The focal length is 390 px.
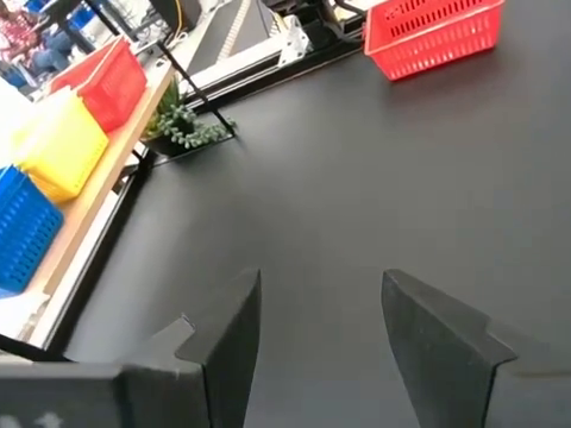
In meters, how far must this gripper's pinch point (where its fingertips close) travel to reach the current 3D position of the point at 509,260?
0.25

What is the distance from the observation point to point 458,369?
0.07m

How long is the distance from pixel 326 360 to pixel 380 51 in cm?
36.5

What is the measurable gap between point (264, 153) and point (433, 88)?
240 mm

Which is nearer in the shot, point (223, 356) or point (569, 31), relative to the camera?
point (223, 356)

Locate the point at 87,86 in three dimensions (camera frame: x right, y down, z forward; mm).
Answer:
(-228, -147, 444)

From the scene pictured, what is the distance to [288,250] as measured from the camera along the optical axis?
0.42m

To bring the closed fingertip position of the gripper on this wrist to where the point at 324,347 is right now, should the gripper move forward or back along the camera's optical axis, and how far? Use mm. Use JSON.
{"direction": "forward", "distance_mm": 224}

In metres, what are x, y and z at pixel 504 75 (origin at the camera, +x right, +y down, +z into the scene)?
(0.239, -0.151, 0.417)

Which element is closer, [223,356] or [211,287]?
[223,356]

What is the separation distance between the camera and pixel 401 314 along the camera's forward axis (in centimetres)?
9.1

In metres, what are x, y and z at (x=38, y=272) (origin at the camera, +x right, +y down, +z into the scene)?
(-0.231, 0.055, 0.359)

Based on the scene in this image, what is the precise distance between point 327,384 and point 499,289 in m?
0.15

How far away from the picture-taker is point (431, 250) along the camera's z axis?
0.34 meters

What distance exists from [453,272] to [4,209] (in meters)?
0.39

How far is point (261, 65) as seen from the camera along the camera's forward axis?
2.360ft

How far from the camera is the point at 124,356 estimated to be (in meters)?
0.45

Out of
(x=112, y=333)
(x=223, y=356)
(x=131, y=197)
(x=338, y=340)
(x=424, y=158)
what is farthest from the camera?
(x=131, y=197)

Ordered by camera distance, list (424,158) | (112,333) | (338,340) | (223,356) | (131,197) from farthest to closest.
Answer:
1. (131,197)
2. (112,333)
3. (424,158)
4. (338,340)
5. (223,356)

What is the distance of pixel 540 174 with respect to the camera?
0.33m

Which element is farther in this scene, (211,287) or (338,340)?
(211,287)

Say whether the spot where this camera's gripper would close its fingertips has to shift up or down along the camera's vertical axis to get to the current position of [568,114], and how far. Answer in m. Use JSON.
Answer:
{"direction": "up", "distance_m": 0.111}

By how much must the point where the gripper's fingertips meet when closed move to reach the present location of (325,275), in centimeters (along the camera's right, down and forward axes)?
(2.8, 4.0, 26.9)

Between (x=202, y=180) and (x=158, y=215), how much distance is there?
0.09 metres

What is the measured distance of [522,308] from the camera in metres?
0.27

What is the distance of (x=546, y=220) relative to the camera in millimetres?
302

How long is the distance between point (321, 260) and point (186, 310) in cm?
17.4
